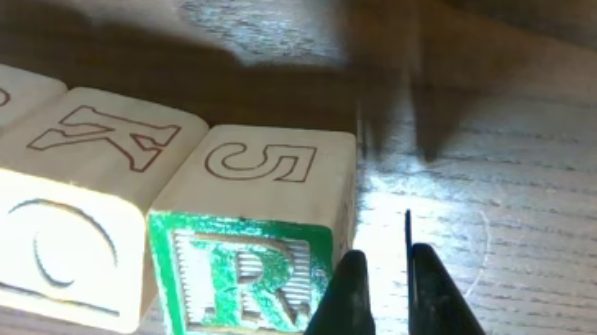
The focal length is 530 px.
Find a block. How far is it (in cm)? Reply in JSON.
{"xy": [64, 181], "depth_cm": 8.4}
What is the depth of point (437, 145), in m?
0.108
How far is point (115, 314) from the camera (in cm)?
9.2
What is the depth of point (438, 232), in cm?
11.7
